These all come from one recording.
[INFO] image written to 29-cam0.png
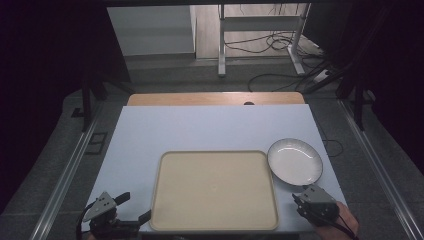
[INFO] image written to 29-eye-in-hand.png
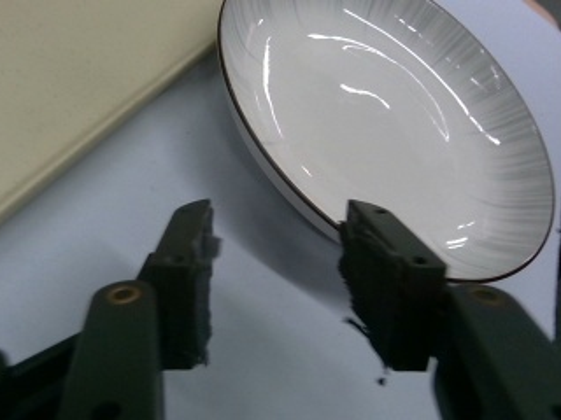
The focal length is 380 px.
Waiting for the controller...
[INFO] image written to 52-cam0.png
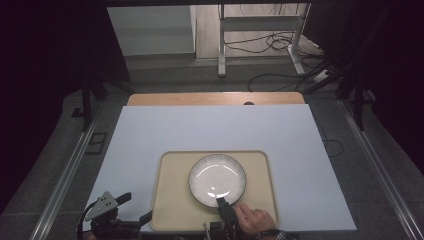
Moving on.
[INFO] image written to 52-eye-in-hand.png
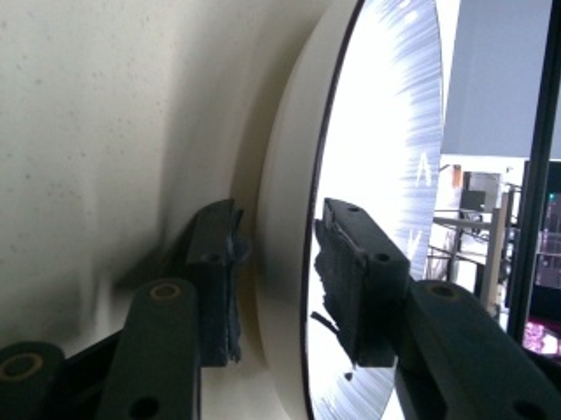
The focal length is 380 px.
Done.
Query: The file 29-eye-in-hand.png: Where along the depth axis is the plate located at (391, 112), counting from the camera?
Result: Approx. 221 mm.
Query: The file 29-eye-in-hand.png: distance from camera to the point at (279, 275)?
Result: Approx. 152 mm.
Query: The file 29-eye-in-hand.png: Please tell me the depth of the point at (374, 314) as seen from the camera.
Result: Approx. 83 mm.
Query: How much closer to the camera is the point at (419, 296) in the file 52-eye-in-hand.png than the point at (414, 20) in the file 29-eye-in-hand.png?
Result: 170 mm.
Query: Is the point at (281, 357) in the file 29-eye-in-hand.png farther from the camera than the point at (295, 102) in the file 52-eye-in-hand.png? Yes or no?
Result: Yes.
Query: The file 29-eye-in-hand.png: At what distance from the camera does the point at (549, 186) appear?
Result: Approx. 205 mm.
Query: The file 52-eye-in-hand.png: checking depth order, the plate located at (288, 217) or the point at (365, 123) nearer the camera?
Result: The plate located at (288, 217).
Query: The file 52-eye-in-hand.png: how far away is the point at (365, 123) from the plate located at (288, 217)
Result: Approx. 121 mm.
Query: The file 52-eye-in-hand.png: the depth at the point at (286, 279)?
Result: Approx. 80 mm.
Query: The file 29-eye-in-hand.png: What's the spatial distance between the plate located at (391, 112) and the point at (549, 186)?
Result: Approx. 87 mm.
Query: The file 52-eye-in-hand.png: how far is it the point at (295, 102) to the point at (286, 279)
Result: Approx. 38 mm.
